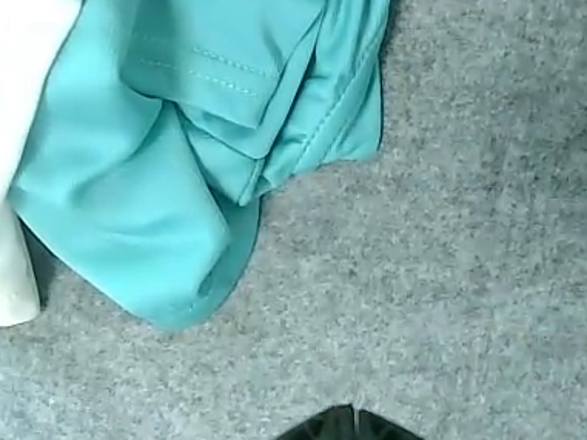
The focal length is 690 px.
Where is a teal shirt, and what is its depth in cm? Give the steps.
Position in the image: (216, 66)
Edges: (54, 61), (348, 159)
Size in the image = sqrt((348 - 54)^2 + (159 - 61)^2) = 310 px
True size ≈ 9.1 cm
Distance = focal length * true size / size in the image = 690 * 9.1 / 310 = 20.3 cm
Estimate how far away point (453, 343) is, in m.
0.24
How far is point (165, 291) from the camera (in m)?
0.23
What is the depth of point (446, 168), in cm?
23.6
